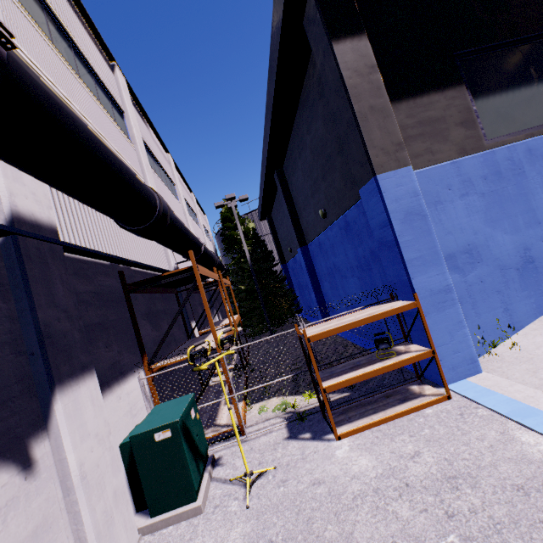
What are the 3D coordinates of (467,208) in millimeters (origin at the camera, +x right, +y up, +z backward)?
(5058, 1628, -6992)

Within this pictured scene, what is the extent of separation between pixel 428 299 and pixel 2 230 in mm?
7671

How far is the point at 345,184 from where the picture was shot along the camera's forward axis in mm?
9039

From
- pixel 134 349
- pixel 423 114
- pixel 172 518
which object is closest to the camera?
pixel 172 518

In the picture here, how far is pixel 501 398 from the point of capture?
5.09m

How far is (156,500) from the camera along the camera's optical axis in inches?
182

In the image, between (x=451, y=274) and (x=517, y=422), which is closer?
(x=517, y=422)

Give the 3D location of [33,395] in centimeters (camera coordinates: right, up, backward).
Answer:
(-309, -162, -353)

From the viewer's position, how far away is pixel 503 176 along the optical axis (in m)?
7.14

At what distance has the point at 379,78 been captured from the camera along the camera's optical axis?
6555 mm

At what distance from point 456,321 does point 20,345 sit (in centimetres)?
799

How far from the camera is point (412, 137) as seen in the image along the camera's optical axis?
7.04m

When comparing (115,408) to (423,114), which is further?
(423,114)

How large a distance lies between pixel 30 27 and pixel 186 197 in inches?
701

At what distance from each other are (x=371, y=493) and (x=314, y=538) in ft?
3.34

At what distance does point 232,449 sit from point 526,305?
807cm

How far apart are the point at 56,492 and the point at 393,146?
8594 millimetres

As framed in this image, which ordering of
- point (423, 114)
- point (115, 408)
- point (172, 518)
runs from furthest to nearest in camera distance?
point (423, 114), point (115, 408), point (172, 518)

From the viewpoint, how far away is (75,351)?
4215mm

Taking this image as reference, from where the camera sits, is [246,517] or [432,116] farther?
[432,116]

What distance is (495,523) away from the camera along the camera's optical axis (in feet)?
10.1

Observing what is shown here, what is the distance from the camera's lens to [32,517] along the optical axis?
10.1ft

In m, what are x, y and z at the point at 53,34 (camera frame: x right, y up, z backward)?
(-6.12, 6.67, -7.64)
